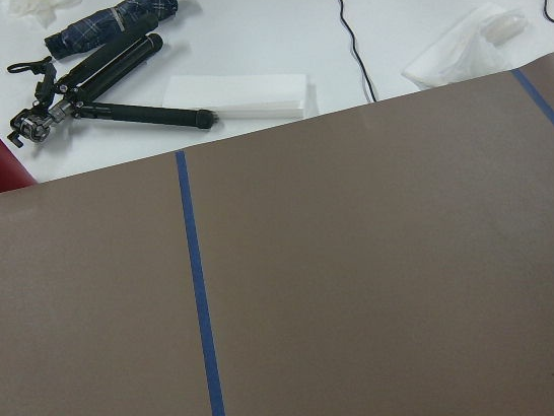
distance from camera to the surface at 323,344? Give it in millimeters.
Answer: 396 mm
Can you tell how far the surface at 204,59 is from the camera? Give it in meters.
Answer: 0.773 m
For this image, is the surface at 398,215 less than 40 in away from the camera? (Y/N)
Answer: Y
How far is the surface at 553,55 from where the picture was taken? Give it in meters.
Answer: 0.543 m
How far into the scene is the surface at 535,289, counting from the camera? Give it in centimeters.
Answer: 40.4 cm
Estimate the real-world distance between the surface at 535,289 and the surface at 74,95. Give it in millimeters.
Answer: 627 mm
